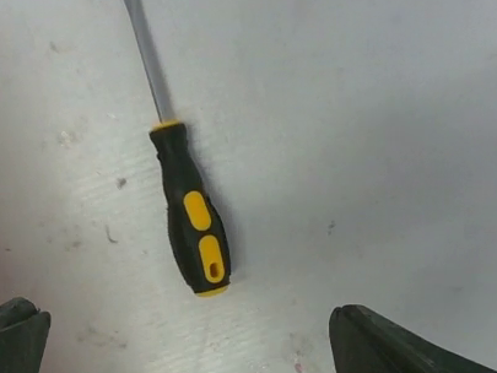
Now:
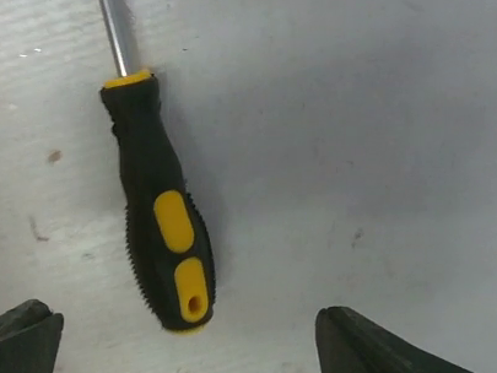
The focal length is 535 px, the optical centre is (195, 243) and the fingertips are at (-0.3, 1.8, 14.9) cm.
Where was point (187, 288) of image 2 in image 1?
[208, 257]
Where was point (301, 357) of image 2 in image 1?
[305, 328]
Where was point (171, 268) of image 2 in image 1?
[196, 241]
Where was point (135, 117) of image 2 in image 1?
[171, 147]
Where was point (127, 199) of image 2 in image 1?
[167, 203]
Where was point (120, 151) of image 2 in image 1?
[162, 170]
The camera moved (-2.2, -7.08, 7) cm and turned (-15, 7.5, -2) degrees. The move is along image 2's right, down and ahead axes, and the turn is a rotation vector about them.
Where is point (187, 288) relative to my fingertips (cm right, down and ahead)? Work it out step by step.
Match in image 1: (208, 257)
Lens distortion: small
Corrected for the turn = (208, 257) rotated by (15, -7.5, 2) degrees = (139, 113)
Disparity in y = 113 − 288 = -175 px
Pixels from centre = 113 − 243 = -130 px
Depth = (focal length × move down − pixels from centre × move ahead) / disparity = (535 × (-7.08) − (-130) × 7) / (-175) = (-3787.8 − (-910)) / (-175) = -2877.8 / (-175) = 16.4 cm
Right of the camera = (x − centre x) × depth / focal length = (187 − 195) × 16.4 / 535 = -0.2 cm
Down from the camera = (y − centre y) × depth / focal length = (288 − 243) × 16.4 / 535 = 1.4 cm
From the fingertips = (right, down, depth) − fingertips = (-0.2, 1.4, 16.4) − (-0.3, 1.8, 14.9) = (0.1, -0.4, 1.5) cm
Between the fingers? maybe
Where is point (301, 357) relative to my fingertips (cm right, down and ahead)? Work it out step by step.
Match in image 1: (305, 328)
Lens distortion: small
Corrected for the turn = (305, 328) rotated by (15, -7.5, 2) degrees = (232, 189)
Disparity in y = 189 − 357 = -168 px
Pixels from centre = 189 − 243 = -54 px
Depth = (focal length × move down − pixels from centre × move ahead) / disparity = (535 × (-7.08) − (-54) × 7) / (-168) = (-3787.8 − (-378)) / (-168) = -3409.8 / (-168) = 20.3 cm
Right of the camera = (x − centre x) × depth / focal length = (301 − 195) × 20.3 / 535 = 4.0 cm
Down from the camera = (y − centre y) × depth / focal length = (357 − 243) × 20.3 / 535 = 4.3 cm
From the fingertips = (right, down, depth) − fingertips = (4.0, 4.3, 20.3) − (-0.3, 1.8, 14.9) = (4.3, 2.5, 5.4) cm
Between the fingers? no
